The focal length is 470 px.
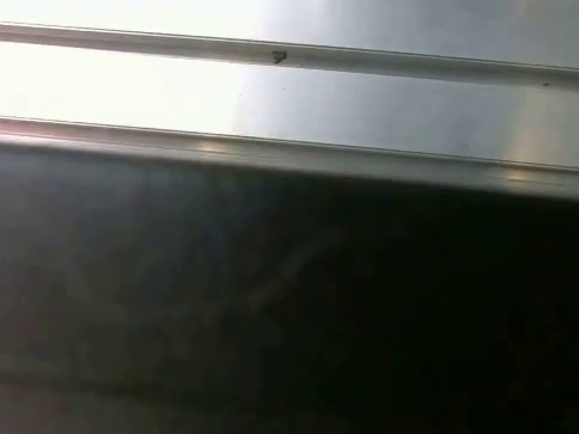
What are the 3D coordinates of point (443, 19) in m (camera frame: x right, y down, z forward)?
(0.063, -0.081, 0.194)

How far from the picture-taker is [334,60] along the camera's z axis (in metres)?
0.201

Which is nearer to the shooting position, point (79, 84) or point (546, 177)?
point (546, 177)

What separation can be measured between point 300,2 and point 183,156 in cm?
8.1

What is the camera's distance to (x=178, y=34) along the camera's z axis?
0.672ft

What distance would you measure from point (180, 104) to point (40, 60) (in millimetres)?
64

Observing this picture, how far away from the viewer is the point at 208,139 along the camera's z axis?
19.9 centimetres

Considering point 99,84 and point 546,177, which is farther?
point 99,84

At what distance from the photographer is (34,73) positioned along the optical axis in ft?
0.685

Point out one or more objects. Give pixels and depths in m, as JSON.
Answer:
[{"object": "slatted table", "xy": [316, 96], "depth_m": 0.200}]

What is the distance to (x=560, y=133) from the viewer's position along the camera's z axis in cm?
18.6

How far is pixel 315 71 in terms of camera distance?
0.659 ft

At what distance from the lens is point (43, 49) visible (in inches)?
8.26

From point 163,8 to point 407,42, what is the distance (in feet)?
0.342

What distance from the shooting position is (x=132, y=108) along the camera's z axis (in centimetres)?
20.4

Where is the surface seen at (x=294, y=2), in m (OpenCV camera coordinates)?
(0.002, -0.090, 0.202)

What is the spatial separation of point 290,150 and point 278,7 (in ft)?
0.201
